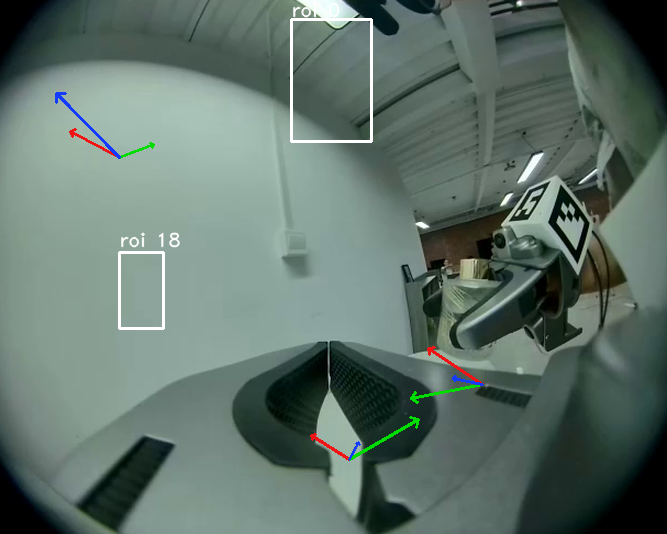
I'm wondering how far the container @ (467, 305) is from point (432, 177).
330.9 cm
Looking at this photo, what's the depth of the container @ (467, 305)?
13.0 cm
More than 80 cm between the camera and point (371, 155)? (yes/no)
yes
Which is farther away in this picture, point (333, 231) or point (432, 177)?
point (432, 177)
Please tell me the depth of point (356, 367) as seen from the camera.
8.1 cm
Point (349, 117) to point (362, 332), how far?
174.5 cm
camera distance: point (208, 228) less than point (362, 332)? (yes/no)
yes
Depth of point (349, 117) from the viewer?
120.1 cm
